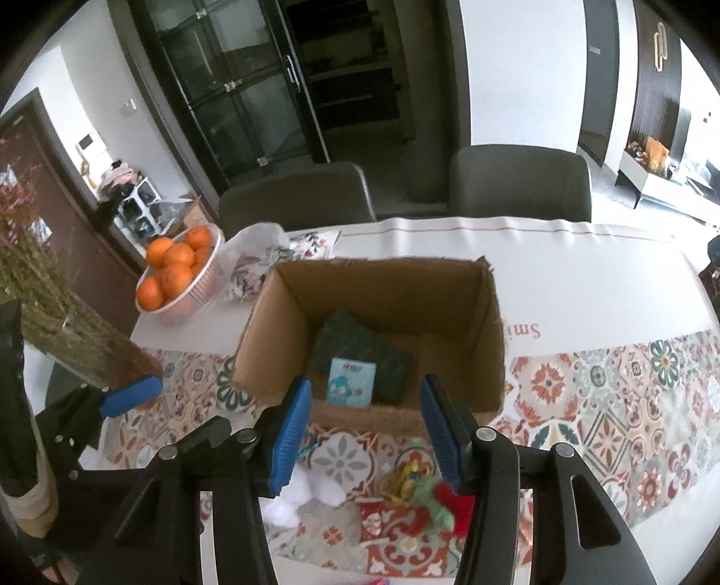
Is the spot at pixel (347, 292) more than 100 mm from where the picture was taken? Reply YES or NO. YES
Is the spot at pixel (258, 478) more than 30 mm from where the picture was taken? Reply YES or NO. YES
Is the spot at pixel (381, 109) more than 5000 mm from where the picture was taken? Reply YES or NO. NO
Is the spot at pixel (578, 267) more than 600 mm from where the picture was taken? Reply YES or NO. NO
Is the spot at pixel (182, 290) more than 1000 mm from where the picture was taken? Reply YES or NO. NO
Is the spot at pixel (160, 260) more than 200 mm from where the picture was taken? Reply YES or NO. YES
